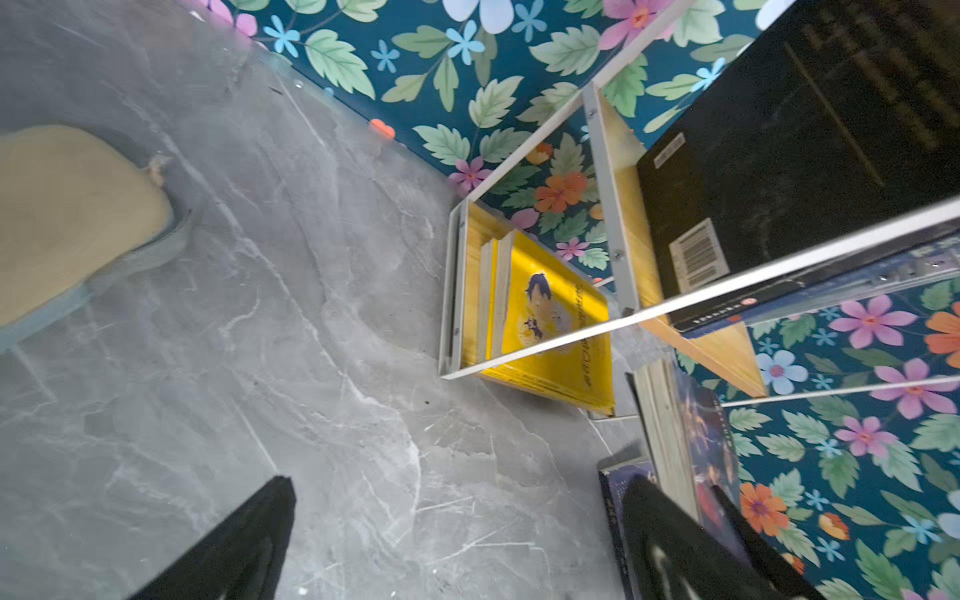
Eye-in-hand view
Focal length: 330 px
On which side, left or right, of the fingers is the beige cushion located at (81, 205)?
left
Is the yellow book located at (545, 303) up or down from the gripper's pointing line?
down
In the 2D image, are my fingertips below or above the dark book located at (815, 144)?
below
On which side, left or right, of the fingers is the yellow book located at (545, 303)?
right
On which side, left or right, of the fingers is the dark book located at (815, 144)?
right
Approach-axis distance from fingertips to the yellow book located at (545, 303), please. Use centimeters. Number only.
28.5
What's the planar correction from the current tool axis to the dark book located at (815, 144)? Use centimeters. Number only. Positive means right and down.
[18.1, -7.9]
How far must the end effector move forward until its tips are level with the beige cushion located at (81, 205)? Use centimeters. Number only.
12.0
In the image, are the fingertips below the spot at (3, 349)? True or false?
true
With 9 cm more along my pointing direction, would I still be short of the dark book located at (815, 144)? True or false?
true
